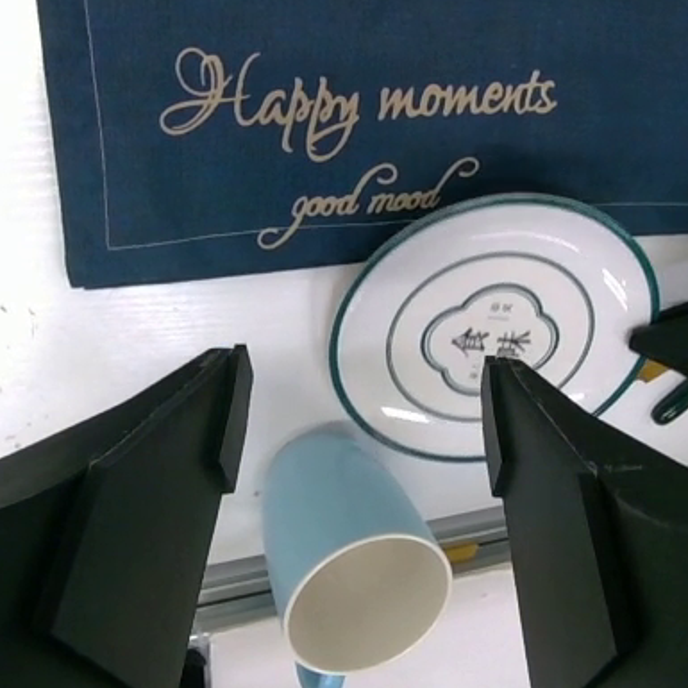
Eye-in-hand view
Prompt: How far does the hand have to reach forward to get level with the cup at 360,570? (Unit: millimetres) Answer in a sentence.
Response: Along the gripper's pointing direction, the cup at 360,570 lies ahead of the fingertips by 35 millimetres.

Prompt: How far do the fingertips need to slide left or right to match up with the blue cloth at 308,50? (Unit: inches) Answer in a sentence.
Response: Measured sideways from the fingers, the position of the blue cloth at 308,50 is 1.3 inches to the left.

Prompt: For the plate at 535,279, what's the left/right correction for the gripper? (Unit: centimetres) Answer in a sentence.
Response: To be in line with the plate at 535,279, the fingertips should slide 8.1 centimetres to the right.

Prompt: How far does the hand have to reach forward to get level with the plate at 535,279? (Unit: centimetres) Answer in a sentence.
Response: Projected onto the approach axis, the distance from the fingertips to the plate at 535,279 comes to 15.8 centimetres.

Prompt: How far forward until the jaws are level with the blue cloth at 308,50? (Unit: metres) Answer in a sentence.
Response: The forward offset of the blue cloth at 308,50 from the gripper's fingertips along the tool axis is 0.201 metres.

